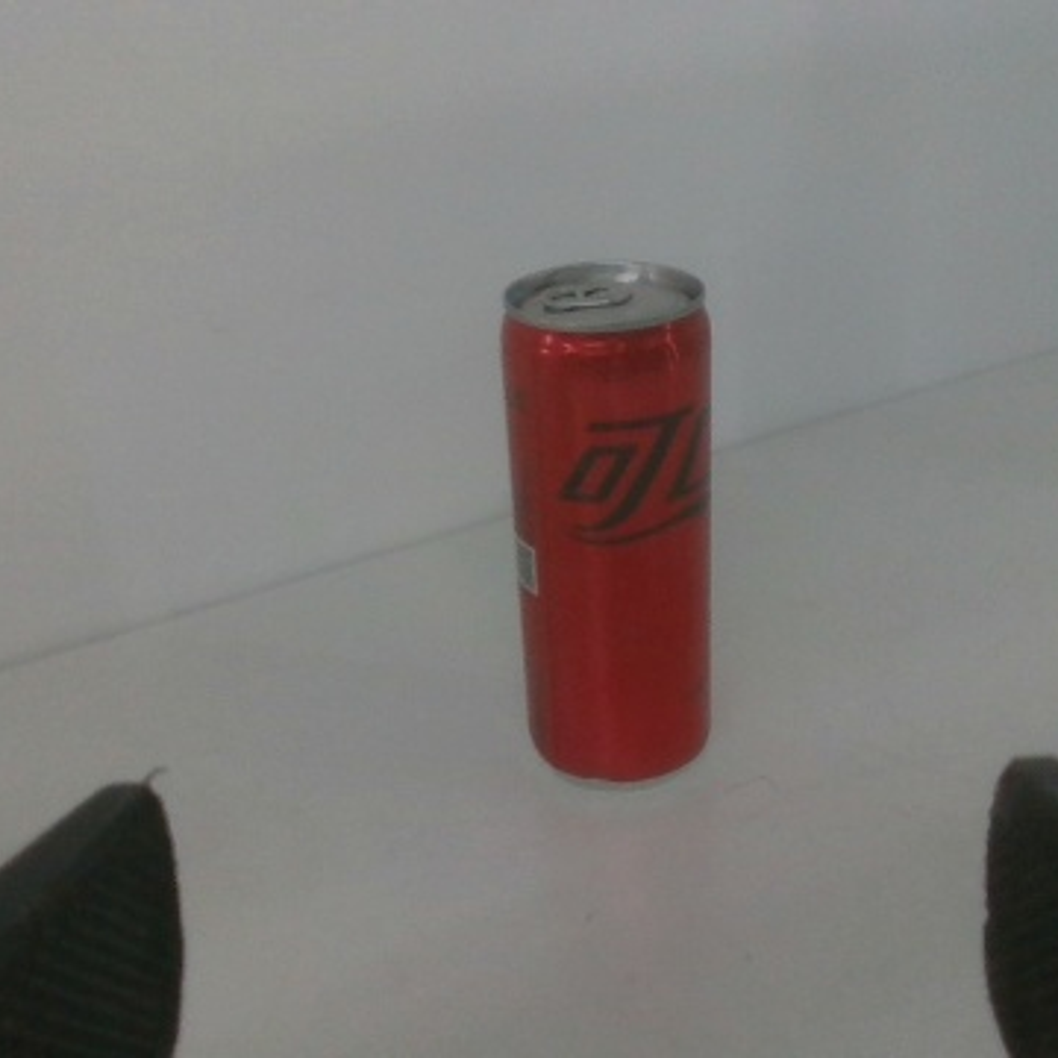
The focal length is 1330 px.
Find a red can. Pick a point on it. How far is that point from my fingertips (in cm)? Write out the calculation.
Where the fingertips would meet: pixel (591, 855), depth ≈ 11.9 cm
Red can: pixel (603, 324), depth ≈ 32.3 cm
Ahead = object depth − fingertip depth = 32.3 − 11.9 = 20.4 cm
Right of the fingertips ≈ 0.9 cm
Down from the fingertips ≈ -8.0 cm
Straight-line distance = √(ahead² + right² + down²) = √(20.4² + 0.9² + (-8.0)²) = 21.9 cm
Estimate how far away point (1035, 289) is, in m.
0.674
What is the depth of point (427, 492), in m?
0.554
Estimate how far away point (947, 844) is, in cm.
36.7
